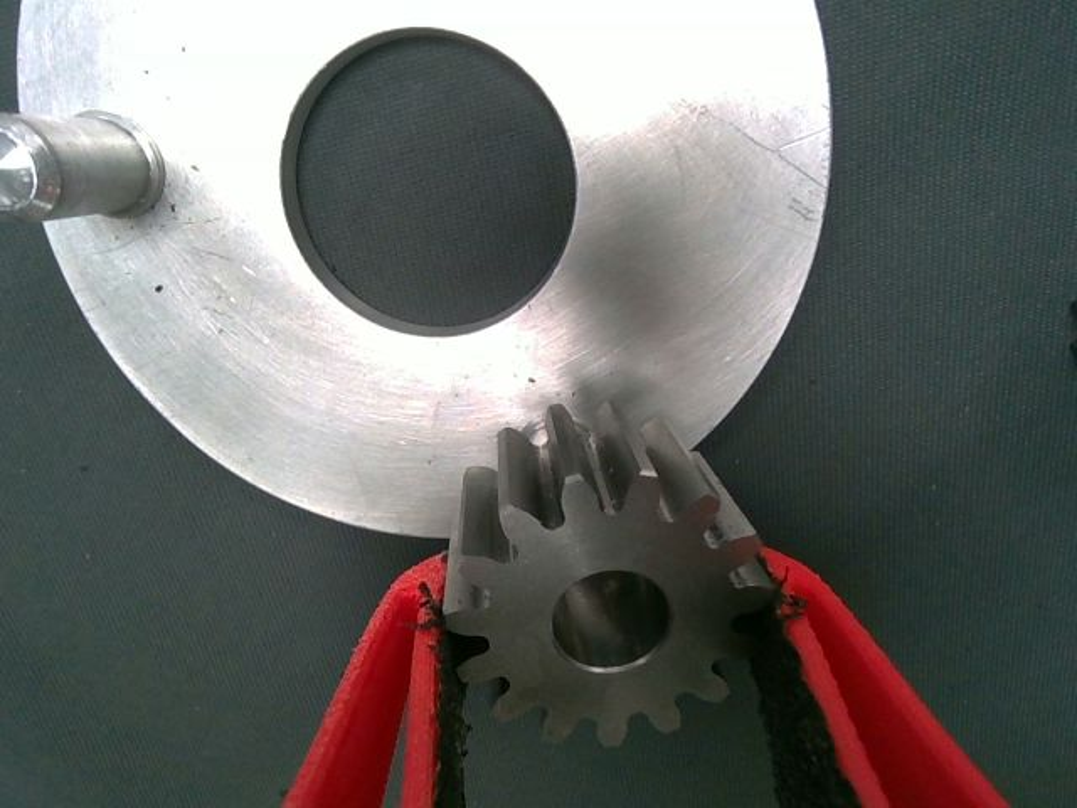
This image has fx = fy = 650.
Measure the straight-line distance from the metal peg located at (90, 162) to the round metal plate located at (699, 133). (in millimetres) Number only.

94

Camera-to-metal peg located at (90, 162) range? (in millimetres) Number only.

93

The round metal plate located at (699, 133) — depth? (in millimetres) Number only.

108

